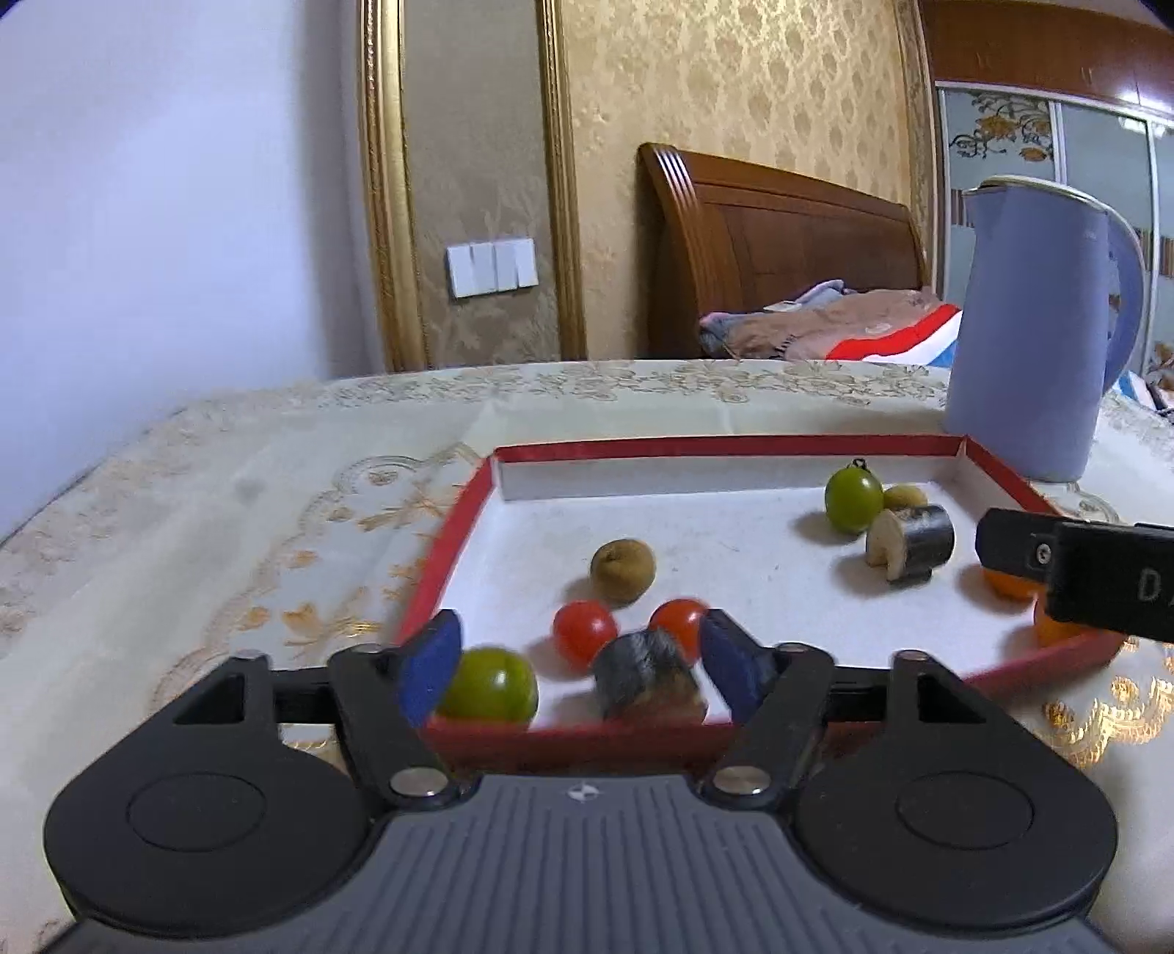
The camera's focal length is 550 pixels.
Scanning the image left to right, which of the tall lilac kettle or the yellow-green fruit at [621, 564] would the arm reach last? The tall lilac kettle
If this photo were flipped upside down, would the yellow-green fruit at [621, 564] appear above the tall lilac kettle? Yes
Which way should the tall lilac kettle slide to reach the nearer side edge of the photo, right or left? Right
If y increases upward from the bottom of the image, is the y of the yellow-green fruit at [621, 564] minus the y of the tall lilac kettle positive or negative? Negative
